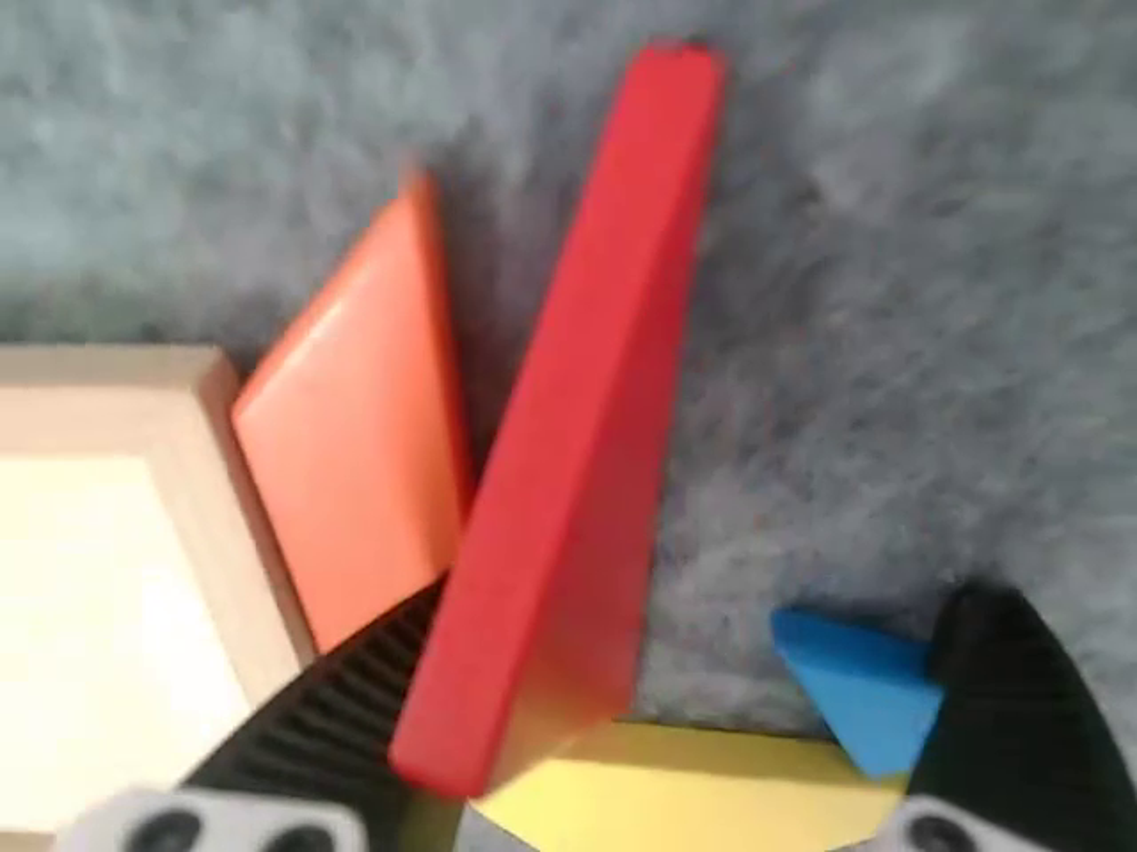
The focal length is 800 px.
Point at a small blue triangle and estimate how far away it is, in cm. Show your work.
Location: (866, 684)
Edge pixels: (817, 708), (914, 641)
Span in the image = sqrt((914 - 817)**2 + (708 - 641)**2) = 118 px
Physical span ~ 1.7 cm
Depth = focal length * physical span / span in the image = 800 * 1.7 / 118 = 11.5 cm
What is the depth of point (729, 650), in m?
0.122
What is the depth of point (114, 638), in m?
0.118
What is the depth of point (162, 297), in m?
0.092
